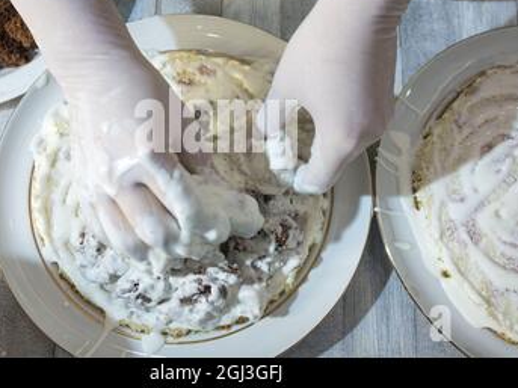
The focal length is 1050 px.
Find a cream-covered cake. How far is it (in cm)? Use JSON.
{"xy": [183, 278], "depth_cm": 80.1}
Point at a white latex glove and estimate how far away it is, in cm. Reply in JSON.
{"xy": [109, 106], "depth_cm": 76.1}
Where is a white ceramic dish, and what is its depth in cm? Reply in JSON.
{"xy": [83, 320], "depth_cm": 83.3}
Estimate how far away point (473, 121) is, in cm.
87.2
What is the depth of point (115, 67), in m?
0.76
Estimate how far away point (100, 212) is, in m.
0.77
